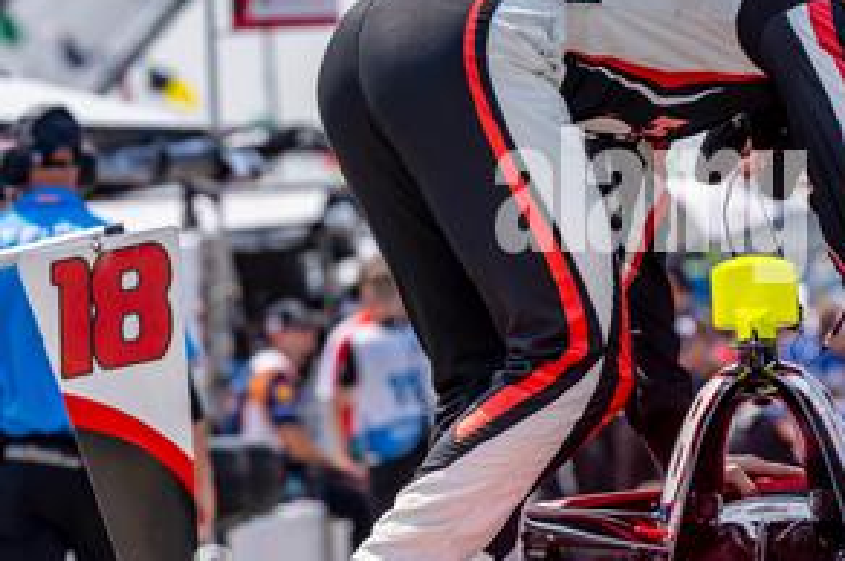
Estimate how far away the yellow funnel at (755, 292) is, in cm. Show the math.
Edge pixels: (710, 298), (800, 298)
Physical span ≈ 15.0 cm
Span in pixels = 800 − 710 = 90 px
Focal length ≈ 2300 px
Distance = focal length × physical span ÷ span in pixels = 2300 × 15.0 ÷ 90 = 383.3 cm
